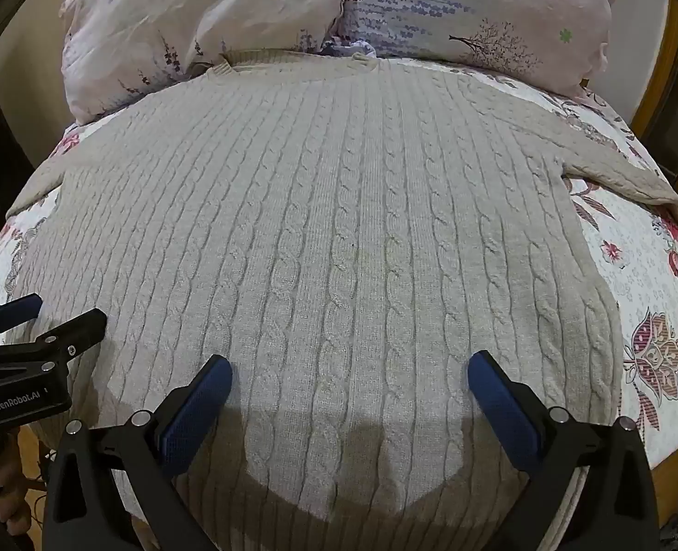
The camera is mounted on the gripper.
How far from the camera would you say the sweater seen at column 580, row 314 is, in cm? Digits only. 10.2
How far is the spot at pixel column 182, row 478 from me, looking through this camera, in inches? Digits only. 3.3
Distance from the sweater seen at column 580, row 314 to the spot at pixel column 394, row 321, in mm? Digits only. 97
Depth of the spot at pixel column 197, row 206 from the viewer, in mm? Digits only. 152
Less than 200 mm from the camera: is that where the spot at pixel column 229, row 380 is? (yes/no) yes
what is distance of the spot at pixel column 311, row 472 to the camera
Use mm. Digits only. 87
